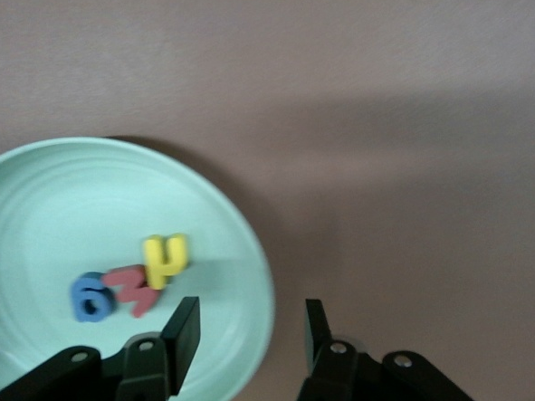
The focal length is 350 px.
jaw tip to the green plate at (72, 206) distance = 135 millimetres
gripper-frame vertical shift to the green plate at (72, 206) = 50 millimetres up
